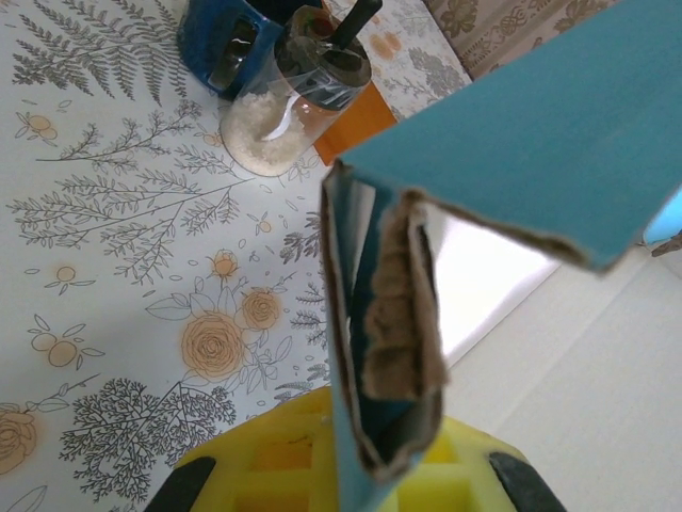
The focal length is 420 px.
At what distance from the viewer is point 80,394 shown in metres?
0.204

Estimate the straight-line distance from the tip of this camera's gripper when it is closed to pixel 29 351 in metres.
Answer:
0.186

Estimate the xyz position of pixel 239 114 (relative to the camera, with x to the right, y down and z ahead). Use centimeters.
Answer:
(-7.6, -10.2, 29.6)

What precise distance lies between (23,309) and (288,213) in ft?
0.596

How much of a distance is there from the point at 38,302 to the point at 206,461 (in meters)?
0.197

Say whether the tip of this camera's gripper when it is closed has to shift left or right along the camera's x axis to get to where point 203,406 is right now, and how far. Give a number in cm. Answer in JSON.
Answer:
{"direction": "left", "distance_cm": 8.3}

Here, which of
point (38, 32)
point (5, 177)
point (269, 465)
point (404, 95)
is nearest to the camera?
point (269, 465)

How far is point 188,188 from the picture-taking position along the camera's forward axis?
28.5 centimetres

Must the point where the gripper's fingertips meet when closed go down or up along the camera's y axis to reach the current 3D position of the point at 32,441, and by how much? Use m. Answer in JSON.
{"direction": "down", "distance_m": 0.049}

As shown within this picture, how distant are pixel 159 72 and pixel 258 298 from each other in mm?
185

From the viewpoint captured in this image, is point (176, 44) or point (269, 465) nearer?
point (269, 465)

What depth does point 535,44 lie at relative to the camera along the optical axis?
0.655 metres

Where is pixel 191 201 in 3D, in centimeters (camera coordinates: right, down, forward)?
(-10.5, -3.8, 28.3)

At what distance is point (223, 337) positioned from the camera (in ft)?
0.853

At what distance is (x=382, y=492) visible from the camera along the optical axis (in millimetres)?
51

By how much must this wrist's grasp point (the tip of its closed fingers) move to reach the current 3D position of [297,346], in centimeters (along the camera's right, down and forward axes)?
(-3.5, 2.8, 19.7)

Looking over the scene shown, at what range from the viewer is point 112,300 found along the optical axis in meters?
0.229

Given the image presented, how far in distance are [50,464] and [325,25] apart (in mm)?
278

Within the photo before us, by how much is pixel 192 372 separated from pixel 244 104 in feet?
0.596

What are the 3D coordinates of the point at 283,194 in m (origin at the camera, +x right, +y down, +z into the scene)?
(-0.049, -0.050, 0.336)

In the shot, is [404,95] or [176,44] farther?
[404,95]

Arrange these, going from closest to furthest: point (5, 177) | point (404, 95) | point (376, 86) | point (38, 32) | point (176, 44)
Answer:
point (5, 177) < point (38, 32) < point (176, 44) < point (376, 86) < point (404, 95)

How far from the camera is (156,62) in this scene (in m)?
0.308

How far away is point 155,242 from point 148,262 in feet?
0.047

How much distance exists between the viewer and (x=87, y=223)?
0.236m

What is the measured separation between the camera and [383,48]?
1.768 ft

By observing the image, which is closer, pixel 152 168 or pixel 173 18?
pixel 152 168
